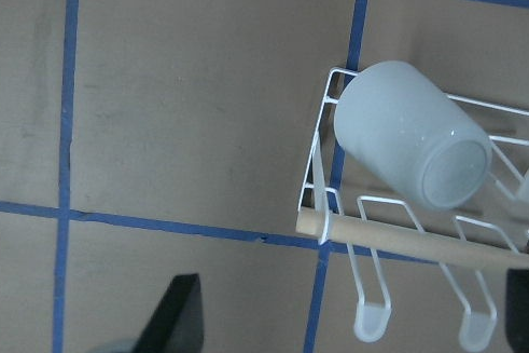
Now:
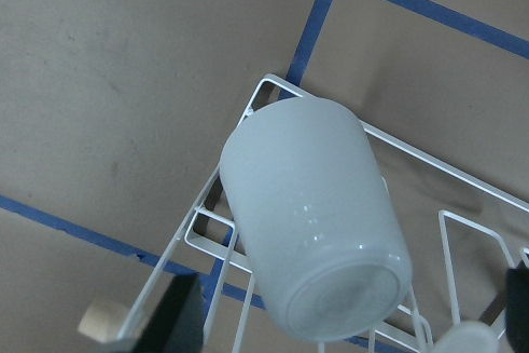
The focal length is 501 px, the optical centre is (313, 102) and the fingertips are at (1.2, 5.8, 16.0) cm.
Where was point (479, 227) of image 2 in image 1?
[518, 141]
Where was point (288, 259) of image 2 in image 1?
[410, 155]
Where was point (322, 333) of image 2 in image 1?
[447, 200]
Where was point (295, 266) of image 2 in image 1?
[417, 157]
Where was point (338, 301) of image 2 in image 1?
[451, 174]
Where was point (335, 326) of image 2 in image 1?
[453, 193]
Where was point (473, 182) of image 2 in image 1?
[504, 108]
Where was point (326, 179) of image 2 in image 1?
[416, 105]
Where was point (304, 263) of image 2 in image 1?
[422, 153]
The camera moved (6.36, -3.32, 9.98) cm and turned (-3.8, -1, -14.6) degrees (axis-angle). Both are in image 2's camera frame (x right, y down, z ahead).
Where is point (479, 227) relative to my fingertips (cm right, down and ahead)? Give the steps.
Same point in image 1: (518, 141)
Lens distortion: small
Corrected for the turn = (518, 141) rotated by (3.8, 1, 14.6) degrees = (515, 160)
Disparity in y = 160 - 227 = -67 px
Pixels from centre = 160 - 102 = 58 px
Depth = (focal length * move down - pixels from centre * move ahead) / disparity = (501 * (-3.32) - 58 * 9.98) / (-67) = (-1663.32 - 578.84) / (-67) = -2242.16 / (-67) = 33.5 cm
Right of the camera = (x - centre x) * depth / focal length = (479 - 313) * 33.5 / 501 = 11.1 cm
Down from the camera = (y - centre y) * depth / focal length = (227 - 102) * 33.5 / 501 = 8.4 cm
Offset = (right, down, depth) - fingertips = (11.1, 8.4, 33.5) - (1.2, 5.8, 16.0) = (9.9, 2.6, 17.5) cm
If I closed now, would that point be between the fingertips? no
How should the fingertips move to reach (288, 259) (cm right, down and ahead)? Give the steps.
Same point in image 1: (410, 155)
Lens distortion: small
Corrected for the turn = (410, 155) rotated by (3.8, 1, 14.6) degrees = (406, 146)
Disparity in x = 406 - 288 = 118 px
Pixels from centre = 406 - 313 = 93 px
Depth = (focal length * move right - pixels from centre * move ahead) / disparity = (501 * 6.36 - 93 * 9.98) / 118 = (3186.36 - 928.14) / 118 = 2258.22 / 118 = 19.1 cm
Right of the camera = (x - centre x) * depth / focal length = (288 - 313) * 19.1 / 501 = -1.0 cm
Down from the camera = (y - centre y) * depth / focal length = (259 - 102) * 19.1 / 501 = 6.0 cm
Offset = (right, down, depth) - fingertips = (-1.0, 6.0, 19.1) - (1.2, 5.8, 16.0) = (-2.2, 0.2, 3.1) cm
If I closed now, would that point be between the fingertips? no
